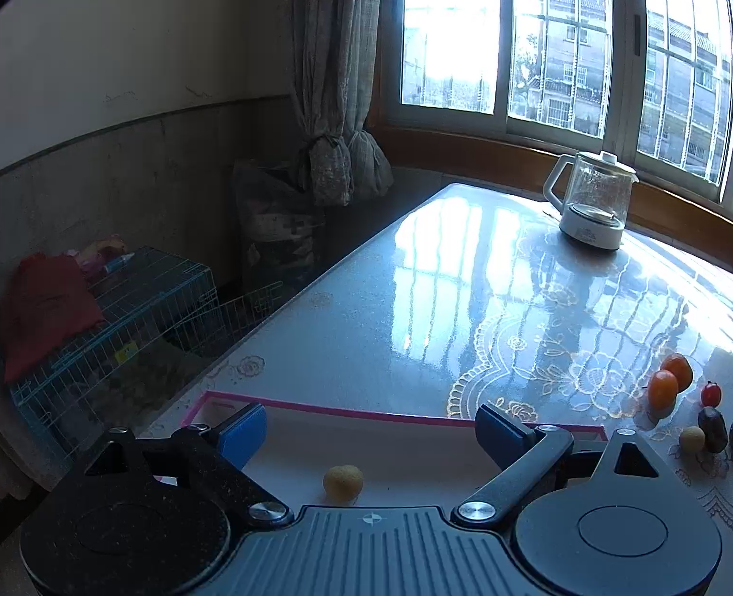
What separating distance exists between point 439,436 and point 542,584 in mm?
197

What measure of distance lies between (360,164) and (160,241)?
0.873 m

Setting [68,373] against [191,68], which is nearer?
[68,373]

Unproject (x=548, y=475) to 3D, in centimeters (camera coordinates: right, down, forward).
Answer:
(4.4, 4.2, 7.0)

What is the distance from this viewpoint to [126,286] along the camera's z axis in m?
0.955

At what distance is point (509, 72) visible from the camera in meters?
1.029

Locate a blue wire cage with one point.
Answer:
[124, 317]

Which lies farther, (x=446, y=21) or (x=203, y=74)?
(x=203, y=74)

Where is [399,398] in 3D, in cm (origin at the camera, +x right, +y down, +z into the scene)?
(2.7, 8.0, 28.0)

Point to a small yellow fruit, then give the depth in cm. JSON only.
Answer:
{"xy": [343, 482], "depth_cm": 19.1}

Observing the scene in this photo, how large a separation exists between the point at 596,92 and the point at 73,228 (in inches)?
76.34

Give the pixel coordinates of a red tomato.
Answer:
(711,393)

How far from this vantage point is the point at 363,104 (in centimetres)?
122.2

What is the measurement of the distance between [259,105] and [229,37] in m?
0.398

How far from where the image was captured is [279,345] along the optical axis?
1.094 ft

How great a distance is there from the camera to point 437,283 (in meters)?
0.435

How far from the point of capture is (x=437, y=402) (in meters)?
0.276

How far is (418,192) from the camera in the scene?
133.0 centimetres

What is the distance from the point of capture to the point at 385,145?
1310mm

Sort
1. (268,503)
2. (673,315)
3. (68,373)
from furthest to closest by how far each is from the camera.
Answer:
(68,373) → (673,315) → (268,503)
